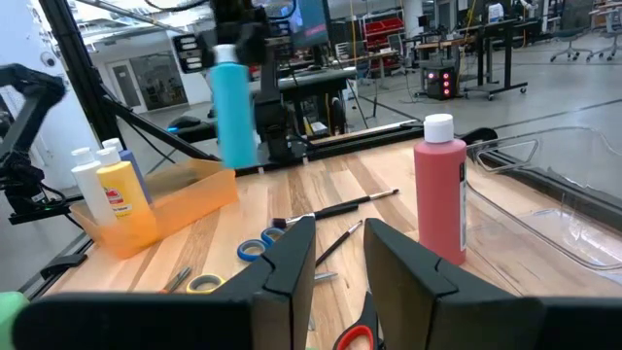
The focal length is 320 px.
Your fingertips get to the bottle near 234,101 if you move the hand 107 millimetres left, 5 millimetres up and 310 millimetres forward.
